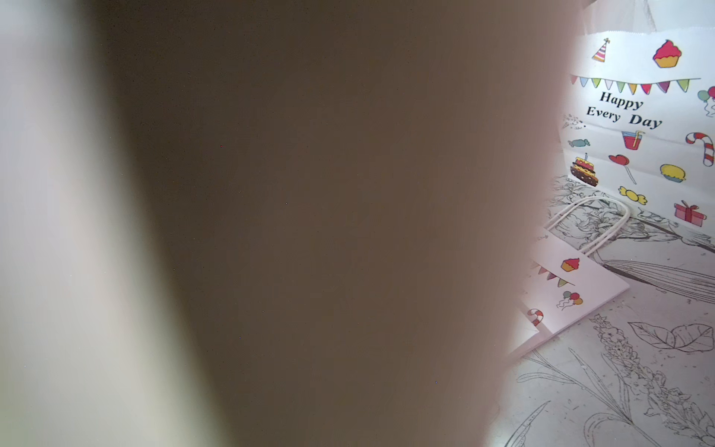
the spot at pixel x=349, y=405 camera depth ... 8.7 inches
the spot at pixel x=618, y=177 z distance from camera ... 15.8 inches
more remote of the spot at pixel x=625, y=298 and the spot at pixel x=619, y=221 ... the spot at pixel x=619, y=221
distance camera to the spot at pixel x=534, y=348 ... 14.7 inches
extra depth of the spot at pixel x=594, y=256 over the spot at pixel x=643, y=386 ... 4.1 inches
the spot at pixel x=643, y=386 / the spot at pixel x=625, y=298 distance ... 4.1 inches
